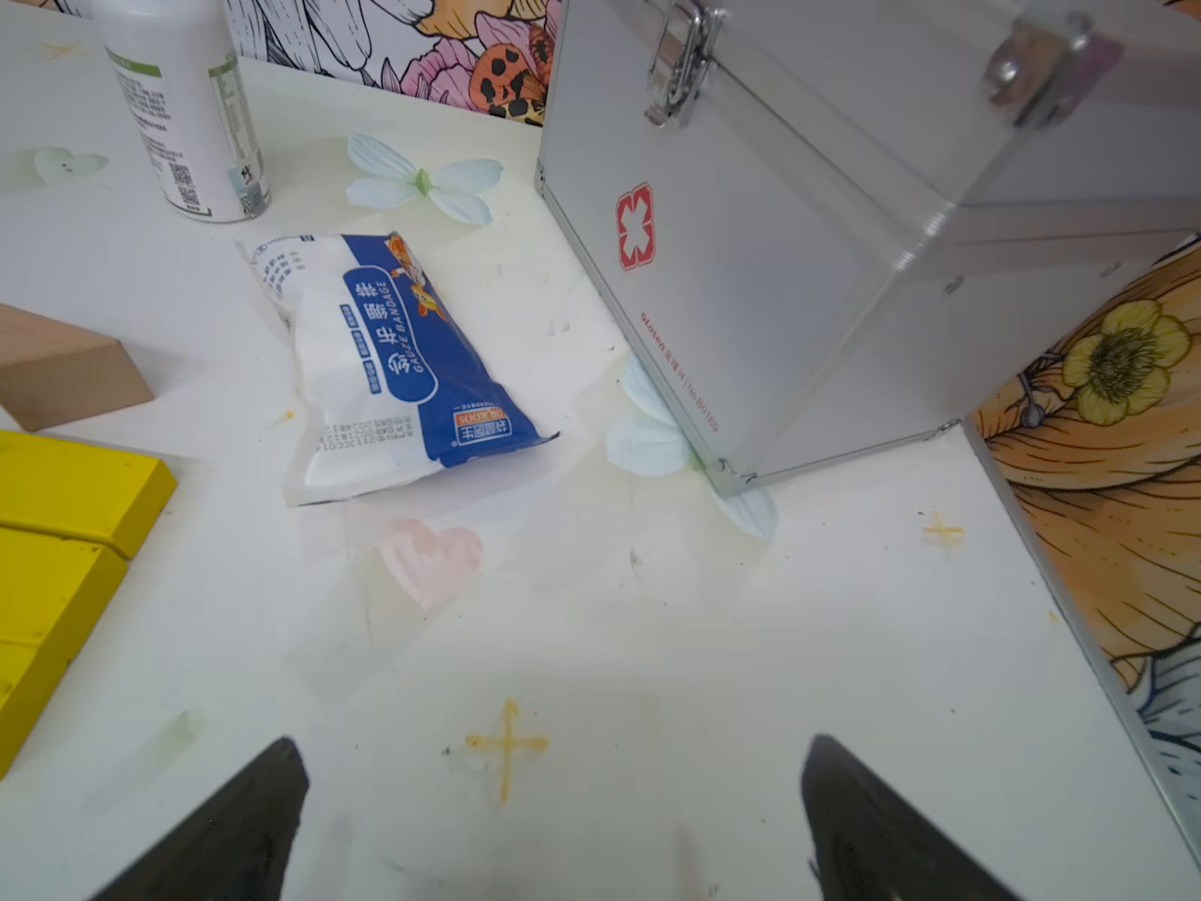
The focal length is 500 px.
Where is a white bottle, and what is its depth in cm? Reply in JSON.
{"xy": [167, 39], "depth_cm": 20.9}
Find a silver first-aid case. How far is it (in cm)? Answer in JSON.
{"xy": [857, 192], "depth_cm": 14.5}
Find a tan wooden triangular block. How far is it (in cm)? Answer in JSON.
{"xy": [61, 373], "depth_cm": 18.1}
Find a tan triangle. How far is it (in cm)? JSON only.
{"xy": [11, 335], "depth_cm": 17.8}
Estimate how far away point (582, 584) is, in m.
0.195
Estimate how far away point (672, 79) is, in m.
0.199
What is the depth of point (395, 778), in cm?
15.0
